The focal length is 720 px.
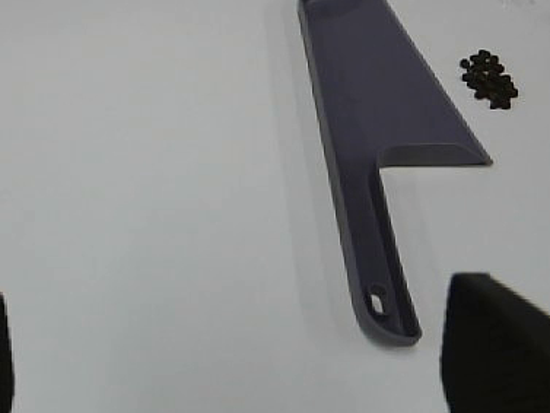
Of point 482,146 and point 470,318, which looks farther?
point 482,146

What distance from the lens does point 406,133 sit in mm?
464

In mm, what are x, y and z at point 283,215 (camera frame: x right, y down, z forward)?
(5, 5, 419)

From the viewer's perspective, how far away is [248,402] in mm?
351

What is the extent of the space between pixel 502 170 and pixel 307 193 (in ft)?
0.407

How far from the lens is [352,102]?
0.477m

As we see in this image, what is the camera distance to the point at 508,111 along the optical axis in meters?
0.489

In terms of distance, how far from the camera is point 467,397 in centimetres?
11.7

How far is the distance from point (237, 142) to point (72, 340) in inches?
6.30

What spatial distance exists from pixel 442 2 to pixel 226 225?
10.76 inches

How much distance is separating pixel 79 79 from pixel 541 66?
0.323 m

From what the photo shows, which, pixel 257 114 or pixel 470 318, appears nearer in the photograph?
pixel 470 318

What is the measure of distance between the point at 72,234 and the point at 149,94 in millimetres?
118

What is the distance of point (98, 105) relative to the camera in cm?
45.6

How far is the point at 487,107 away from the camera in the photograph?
49.0cm

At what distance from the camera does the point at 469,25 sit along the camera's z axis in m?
0.543

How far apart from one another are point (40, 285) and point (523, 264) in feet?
0.863

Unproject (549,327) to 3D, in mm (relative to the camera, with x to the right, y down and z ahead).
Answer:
(37, 16, 103)

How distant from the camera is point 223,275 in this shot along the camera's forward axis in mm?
391

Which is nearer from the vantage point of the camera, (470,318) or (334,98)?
(470,318)

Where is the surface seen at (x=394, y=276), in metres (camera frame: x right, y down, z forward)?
(0.064, 0.037, 0.398)
